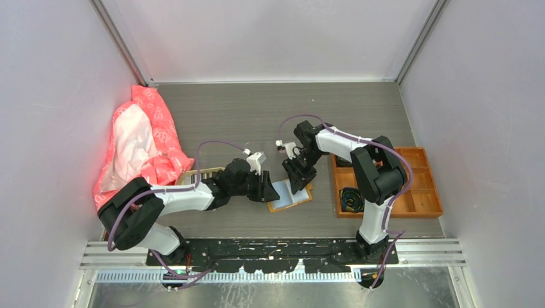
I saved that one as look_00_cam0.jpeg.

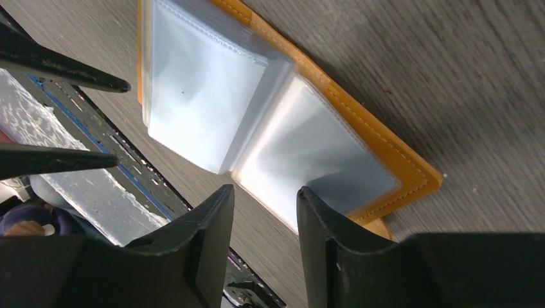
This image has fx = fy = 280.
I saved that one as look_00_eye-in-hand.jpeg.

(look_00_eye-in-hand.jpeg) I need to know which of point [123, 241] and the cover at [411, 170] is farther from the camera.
Point [123, 241].
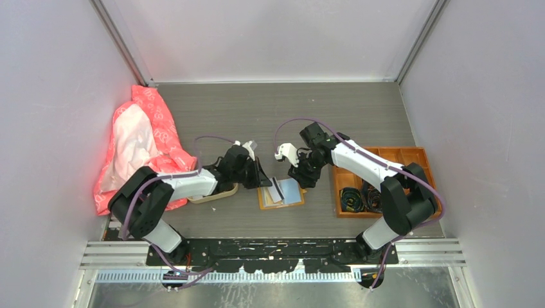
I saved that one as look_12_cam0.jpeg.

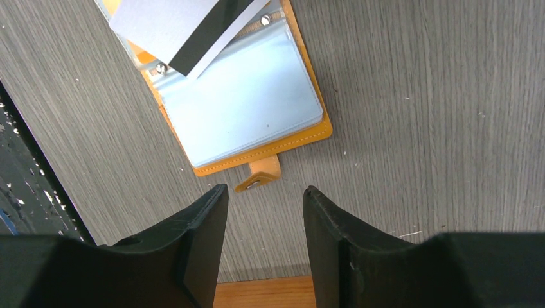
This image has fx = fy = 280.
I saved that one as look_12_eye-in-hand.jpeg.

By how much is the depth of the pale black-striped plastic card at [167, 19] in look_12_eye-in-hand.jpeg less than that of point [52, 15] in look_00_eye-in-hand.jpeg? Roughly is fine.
5 centimetres.
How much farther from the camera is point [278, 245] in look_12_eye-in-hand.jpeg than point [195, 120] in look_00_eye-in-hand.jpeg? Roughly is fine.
8 centimetres.
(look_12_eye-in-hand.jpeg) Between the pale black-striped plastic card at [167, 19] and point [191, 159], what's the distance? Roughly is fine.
9 centimetres.
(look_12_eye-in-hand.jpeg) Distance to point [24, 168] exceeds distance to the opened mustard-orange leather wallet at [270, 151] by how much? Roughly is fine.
4 centimetres.
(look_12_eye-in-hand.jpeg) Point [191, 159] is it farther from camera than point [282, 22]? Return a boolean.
True
